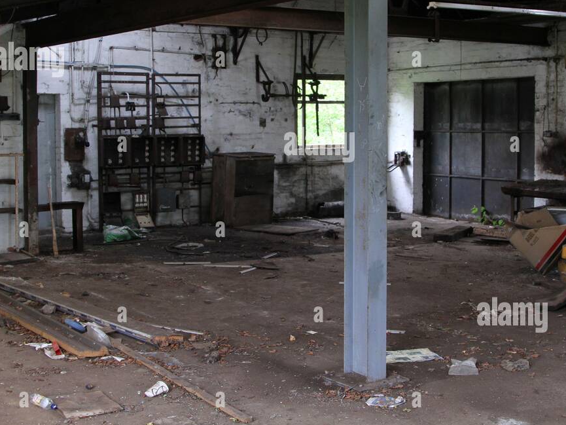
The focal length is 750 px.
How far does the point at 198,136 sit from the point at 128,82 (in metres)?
1.53

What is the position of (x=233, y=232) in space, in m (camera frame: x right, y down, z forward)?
(-0.86, 0.34, 13.37)

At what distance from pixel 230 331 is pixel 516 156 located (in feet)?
27.0

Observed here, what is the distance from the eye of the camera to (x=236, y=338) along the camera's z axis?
686cm

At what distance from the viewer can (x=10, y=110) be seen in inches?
433

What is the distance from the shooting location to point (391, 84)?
15.8m

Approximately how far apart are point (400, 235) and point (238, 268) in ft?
12.3

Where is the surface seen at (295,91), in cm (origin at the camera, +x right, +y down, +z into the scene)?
(25, -244, 1510)

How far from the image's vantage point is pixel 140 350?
649 cm

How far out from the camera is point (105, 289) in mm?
8819

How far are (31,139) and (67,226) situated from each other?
7.35 ft

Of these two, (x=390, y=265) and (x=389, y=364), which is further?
(x=390, y=265)

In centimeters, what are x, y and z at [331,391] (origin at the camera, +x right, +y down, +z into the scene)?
(35, 128, 544)

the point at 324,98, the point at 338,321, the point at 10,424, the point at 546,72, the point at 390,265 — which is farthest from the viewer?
the point at 324,98

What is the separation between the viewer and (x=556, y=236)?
919 cm

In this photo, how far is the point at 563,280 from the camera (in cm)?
895

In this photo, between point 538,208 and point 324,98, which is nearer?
point 538,208

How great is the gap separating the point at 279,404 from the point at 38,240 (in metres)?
7.17

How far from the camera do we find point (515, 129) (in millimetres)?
13489

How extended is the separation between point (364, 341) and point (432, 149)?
10198 mm

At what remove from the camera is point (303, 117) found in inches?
600

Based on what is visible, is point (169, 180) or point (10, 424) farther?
point (169, 180)

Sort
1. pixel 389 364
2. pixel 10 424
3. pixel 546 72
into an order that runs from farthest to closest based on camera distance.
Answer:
pixel 546 72 → pixel 389 364 → pixel 10 424
